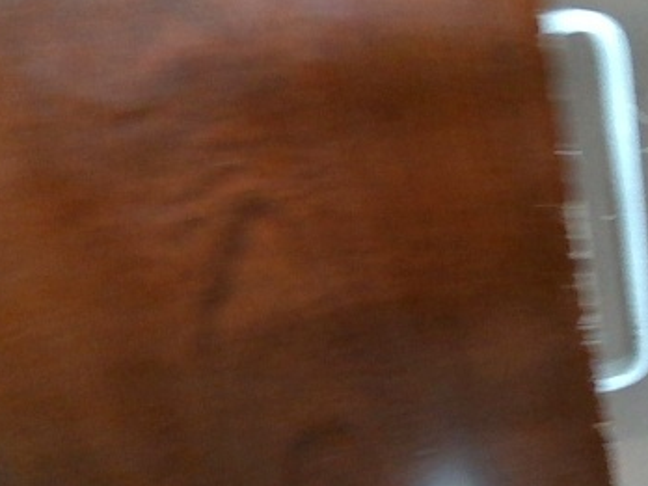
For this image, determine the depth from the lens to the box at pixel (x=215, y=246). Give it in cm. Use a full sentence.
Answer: The camera sees the box at pixel (x=215, y=246) at a depth of 23.9 centimeters.
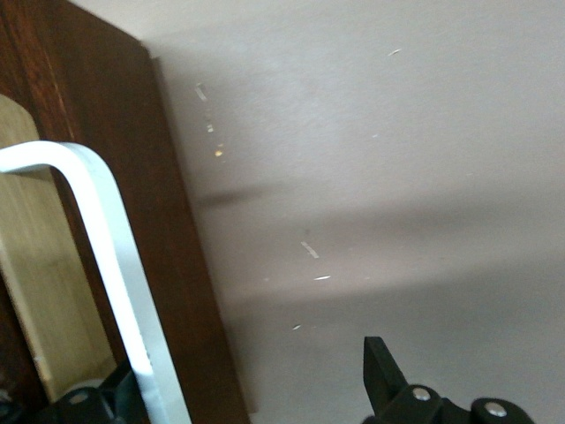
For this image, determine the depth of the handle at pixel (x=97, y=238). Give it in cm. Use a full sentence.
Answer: The camera sees the handle at pixel (x=97, y=238) at a depth of 11.6 centimeters.
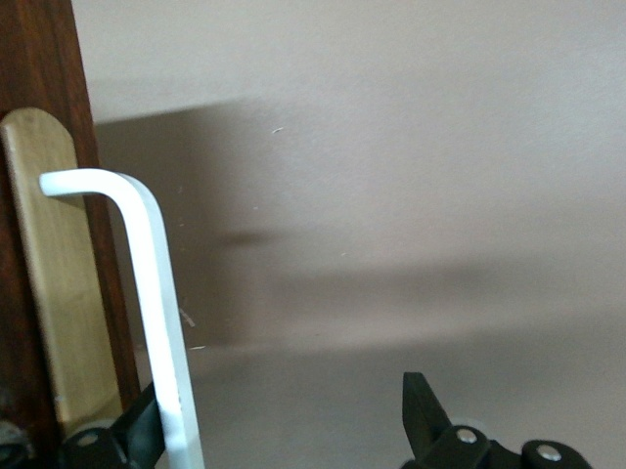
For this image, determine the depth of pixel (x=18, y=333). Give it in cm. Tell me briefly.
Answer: The camera sees pixel (x=18, y=333) at a depth of 11.7 centimeters.
